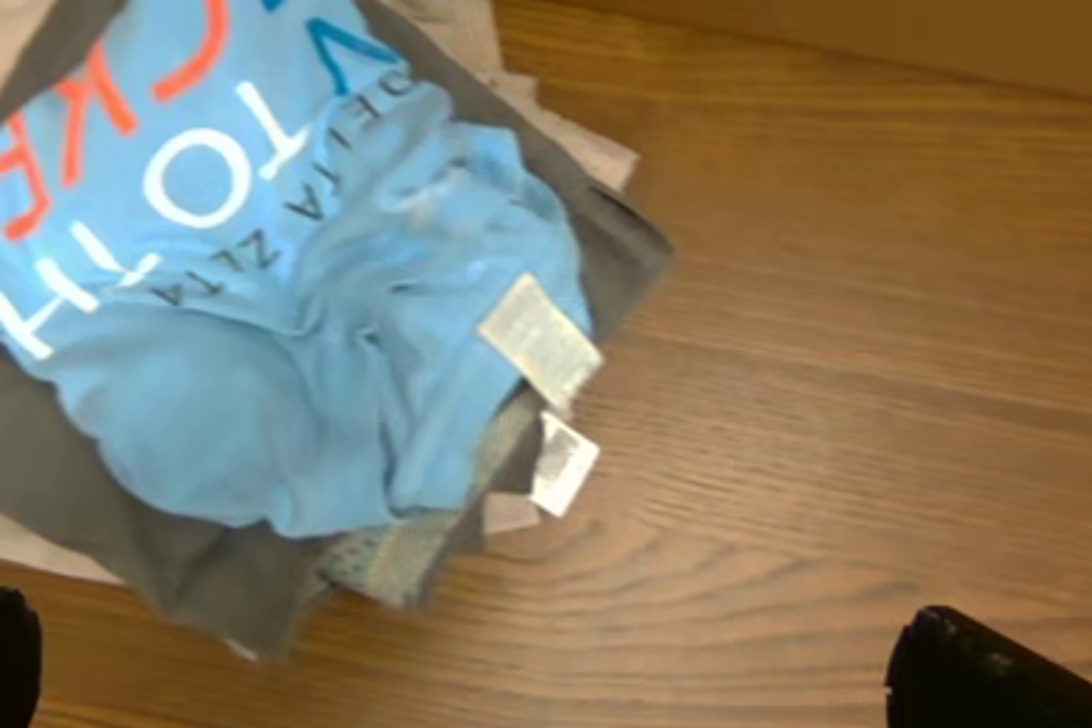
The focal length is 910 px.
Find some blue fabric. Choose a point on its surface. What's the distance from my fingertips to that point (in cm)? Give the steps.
Where the fingertips would meet: pixel (461, 638), depth ≈ 9.5 cm
Blue fabric: pixel (234, 243), depth ≈ 33.5 cm
Ahead = object depth − fingertip depth = 33.5 − 9.5 = 24.0 cm
Right of the fingertips ≈ -8.6 cm
Down from the fingertips ≈ -6.2 cm
Total distance = √(ahead² + right² + down²) = √(24.0² + (-8.6)² + (-6.2)²) = 26.2 cm
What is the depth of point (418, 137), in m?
0.327
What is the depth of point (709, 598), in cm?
40.7
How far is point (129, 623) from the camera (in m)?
0.403
